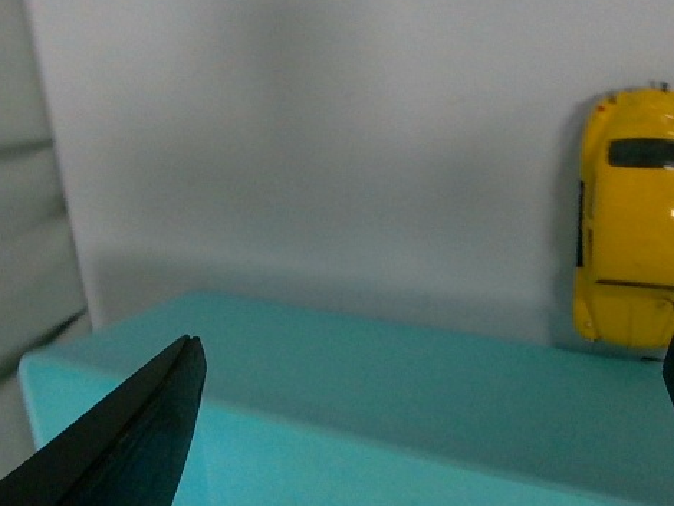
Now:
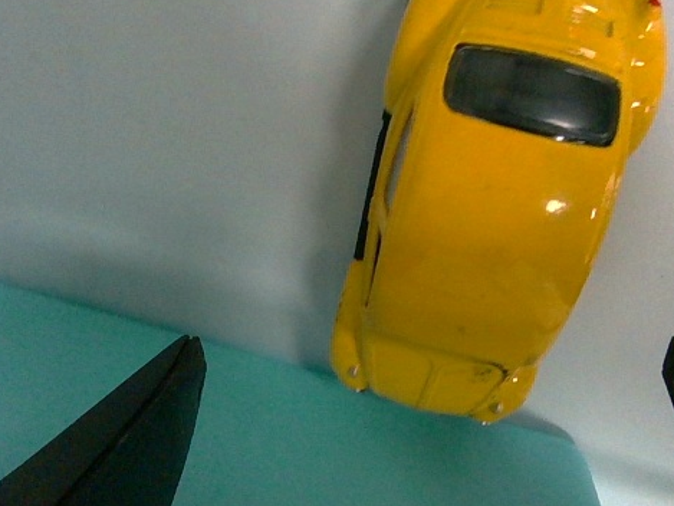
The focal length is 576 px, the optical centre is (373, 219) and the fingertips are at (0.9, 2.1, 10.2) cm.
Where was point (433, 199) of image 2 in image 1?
[612, 205]
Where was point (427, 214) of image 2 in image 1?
[611, 213]
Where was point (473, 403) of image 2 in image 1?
[661, 328]
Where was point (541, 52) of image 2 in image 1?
[647, 136]
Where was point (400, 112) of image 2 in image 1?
[588, 177]
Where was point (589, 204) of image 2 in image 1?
out of view
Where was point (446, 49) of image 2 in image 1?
[605, 144]
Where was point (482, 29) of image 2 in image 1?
[619, 132]
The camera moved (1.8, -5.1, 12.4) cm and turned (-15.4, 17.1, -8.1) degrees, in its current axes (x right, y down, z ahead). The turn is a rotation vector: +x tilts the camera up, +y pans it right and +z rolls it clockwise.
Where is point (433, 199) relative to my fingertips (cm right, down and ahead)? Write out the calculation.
In image 1: (612, 205)
Lens distortion: small
Without the rotation = (612, 205) rotated by (15.4, -17.1, 8.1) degrees = (443, 73)
Parallax in y = 73 − 199 = -126 px
Pixels from centre = 73 − 219 = -146 px
Depth = (focal length × move down − pixels from centre × move ahead) / parallax = (576 × (-5.1) − (-146) × 12.4) / (-126) = (-2937.6 − (-1810.4)) / (-126) = -1127.2 / (-126) = 8.9 cm
Right of the camera = (x − centre x) × depth / focal length = (433 − 373) × 8.9 / 576 = 0.9 cm
Down from the camera = (y − centre y) × depth / focal length = (199 − 219) × 8.9 / 576 = -0.3 cm
Offset = (right, down, depth) − fingertips = (0.9, -0.3, 8.9) − (0.9, 2.1, 10.2) = (0.0, -2.4, -1.3) cm
Between the fingers? no
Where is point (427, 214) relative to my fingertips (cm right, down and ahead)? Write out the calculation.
In image 1: (611, 213)
Lens distortion: small
Without the rotation = (611, 213) rotated by (15.4, -17.1, 8.1) degrees = (440, 81)
Parallax in y = 81 − 214 = -133 px
Pixels from centre = 81 − 219 = -138 px
Depth = (focal length × move down − pixels from centre × move ahead) / parallax = (576 × (-5.1) − (-138) × 12.4) / (-133) = (-2937.6 − (-1711.2)) / (-133) = -1226.4 / (-133) = 9.2 cm
Right of the camera = (x − centre x) × depth / focal length = (427 − 373) × 9.2 / 576 = 0.9 cm
Down from the camera = (y − centre y) × depth / focal length = (214 − 219) × 9.2 / 576 = -0.1 cm
Offset = (right, down, depth) − fingertips = (0.9, -0.1, 9.2) − (0.9, 2.1, 10.2) = (0.0, -2.2, -1.0) cm
Between the fingers? no
